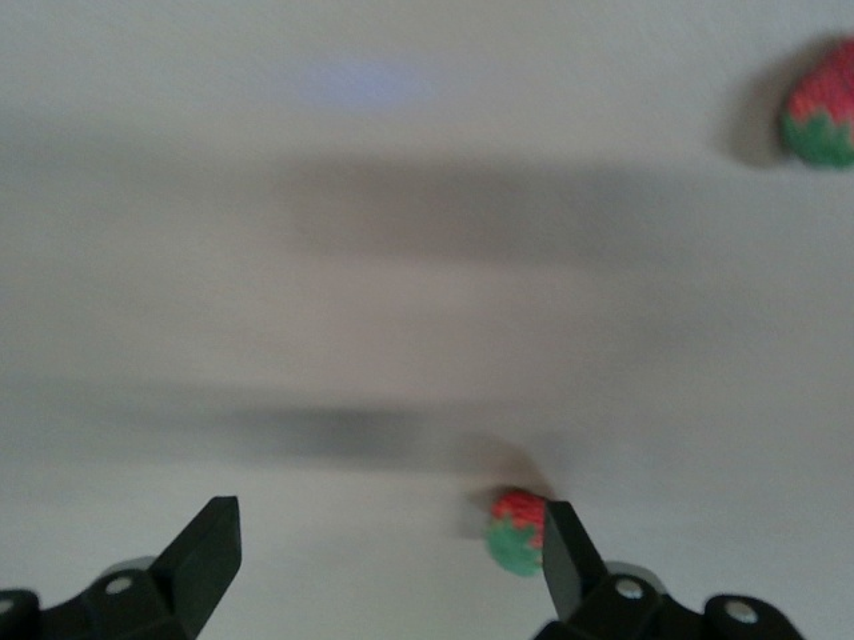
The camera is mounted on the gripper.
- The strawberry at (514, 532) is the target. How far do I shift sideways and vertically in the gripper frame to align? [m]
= right by 0.046; down by 0.033
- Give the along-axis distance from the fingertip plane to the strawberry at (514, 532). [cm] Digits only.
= 4.4
